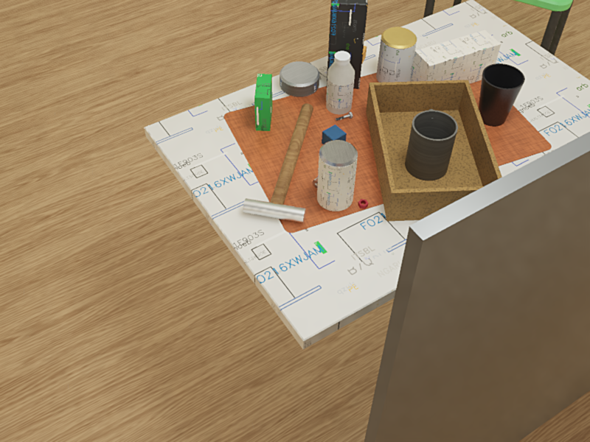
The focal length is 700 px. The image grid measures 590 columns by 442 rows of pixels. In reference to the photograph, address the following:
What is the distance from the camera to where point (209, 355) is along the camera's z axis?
1771 millimetres

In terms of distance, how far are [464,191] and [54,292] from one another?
119.8cm

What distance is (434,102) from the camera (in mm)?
1422

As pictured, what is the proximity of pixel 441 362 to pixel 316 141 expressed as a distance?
613 millimetres

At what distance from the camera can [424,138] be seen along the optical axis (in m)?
1.238

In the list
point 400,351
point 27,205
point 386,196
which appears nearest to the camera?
point 400,351

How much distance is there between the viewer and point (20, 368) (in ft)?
5.715

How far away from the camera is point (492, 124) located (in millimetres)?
1412

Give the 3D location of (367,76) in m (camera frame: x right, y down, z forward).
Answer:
(0.159, -0.317, 1.518)

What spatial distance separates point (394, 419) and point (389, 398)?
9.0 centimetres

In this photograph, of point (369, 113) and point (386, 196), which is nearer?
point (386, 196)

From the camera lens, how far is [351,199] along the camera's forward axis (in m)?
1.255

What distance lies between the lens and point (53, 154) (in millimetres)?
2240

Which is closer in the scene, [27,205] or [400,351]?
[400,351]

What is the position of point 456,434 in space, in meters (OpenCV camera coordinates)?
(0.284, 0.374, 1.218)

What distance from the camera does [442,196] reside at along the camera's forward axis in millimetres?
1205

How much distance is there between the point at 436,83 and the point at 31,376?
119.8 centimetres

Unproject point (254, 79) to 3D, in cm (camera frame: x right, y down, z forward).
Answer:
(-14.4, -50.7, 249.6)

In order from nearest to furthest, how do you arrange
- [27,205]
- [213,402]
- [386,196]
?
[386,196] < [213,402] < [27,205]

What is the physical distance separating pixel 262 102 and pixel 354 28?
0.238 m

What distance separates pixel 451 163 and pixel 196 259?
884 mm

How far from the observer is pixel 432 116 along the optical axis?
1291 millimetres
